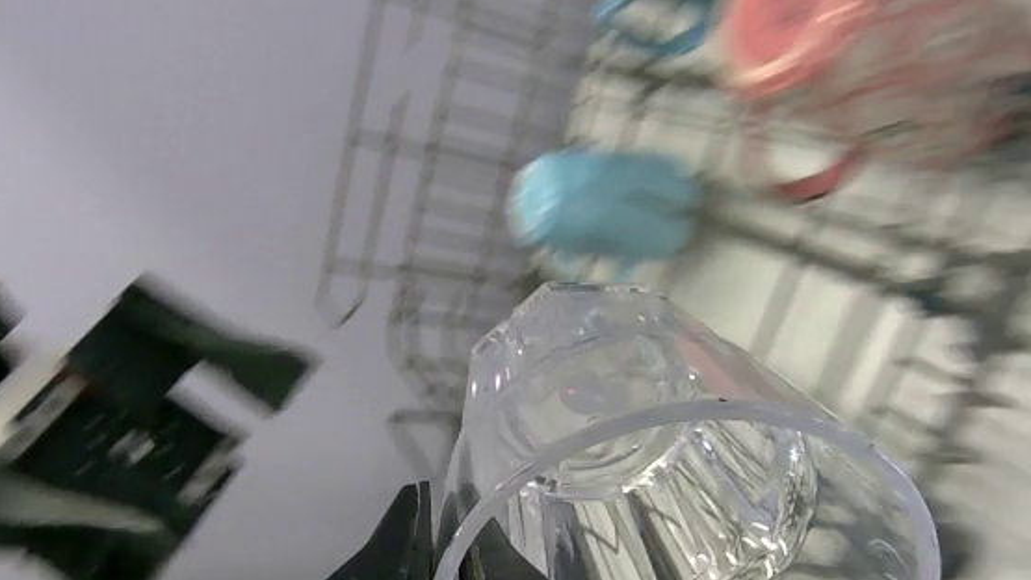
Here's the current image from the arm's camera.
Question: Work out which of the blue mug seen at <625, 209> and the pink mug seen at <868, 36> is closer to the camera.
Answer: the pink mug

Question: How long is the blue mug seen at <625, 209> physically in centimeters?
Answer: 13.2 cm

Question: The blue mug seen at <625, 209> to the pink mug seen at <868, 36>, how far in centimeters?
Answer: 21.7 cm

